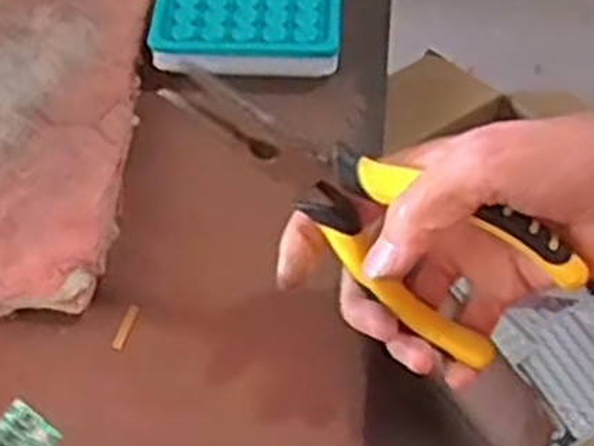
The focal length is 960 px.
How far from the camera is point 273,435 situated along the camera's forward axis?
39.9 cm

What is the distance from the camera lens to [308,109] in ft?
1.591

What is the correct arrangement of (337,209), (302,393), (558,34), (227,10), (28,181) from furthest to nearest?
(558,34)
(227,10)
(28,181)
(302,393)
(337,209)

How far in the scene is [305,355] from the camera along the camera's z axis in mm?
415

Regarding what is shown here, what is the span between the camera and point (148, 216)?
1.490ft

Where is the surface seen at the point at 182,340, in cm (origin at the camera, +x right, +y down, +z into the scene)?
(-5.1, 5.2, 42.2)

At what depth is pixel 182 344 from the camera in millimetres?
421

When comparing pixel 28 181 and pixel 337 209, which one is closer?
pixel 337 209

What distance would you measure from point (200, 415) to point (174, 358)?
2.9cm

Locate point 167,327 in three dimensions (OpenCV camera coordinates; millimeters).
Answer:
(-58, 47, 424)

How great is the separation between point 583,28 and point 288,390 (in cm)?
118.5

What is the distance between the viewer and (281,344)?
419 mm

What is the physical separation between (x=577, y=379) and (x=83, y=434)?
2.669 feet

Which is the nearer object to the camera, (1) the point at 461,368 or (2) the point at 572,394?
(1) the point at 461,368

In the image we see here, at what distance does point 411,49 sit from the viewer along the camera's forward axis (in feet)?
4.940

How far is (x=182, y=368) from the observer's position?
0.416 metres

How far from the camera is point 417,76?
121.1 cm

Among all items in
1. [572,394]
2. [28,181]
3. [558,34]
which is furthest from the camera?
[558,34]

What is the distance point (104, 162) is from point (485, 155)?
0.205 meters

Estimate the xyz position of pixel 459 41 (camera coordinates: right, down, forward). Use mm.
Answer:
(247, -279, 1492)

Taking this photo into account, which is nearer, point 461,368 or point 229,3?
point 461,368

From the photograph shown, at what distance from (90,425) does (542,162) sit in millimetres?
213

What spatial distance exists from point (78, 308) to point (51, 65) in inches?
5.69
